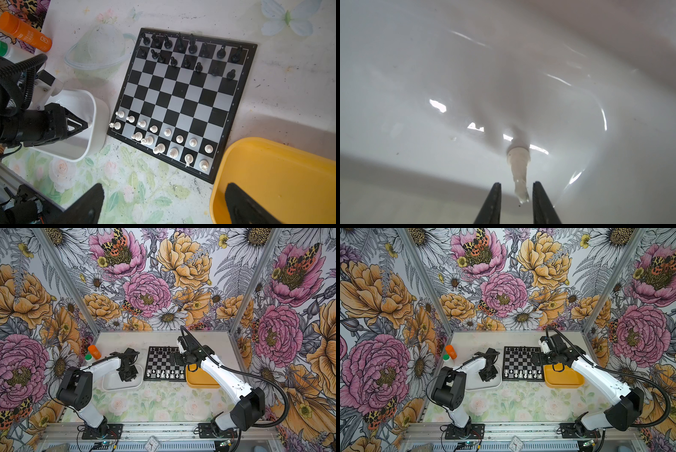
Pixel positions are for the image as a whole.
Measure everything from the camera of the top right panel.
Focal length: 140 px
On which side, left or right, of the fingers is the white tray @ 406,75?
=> The white tray @ 406,75? left.
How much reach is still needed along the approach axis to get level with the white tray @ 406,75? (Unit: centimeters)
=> About 2.3 cm.
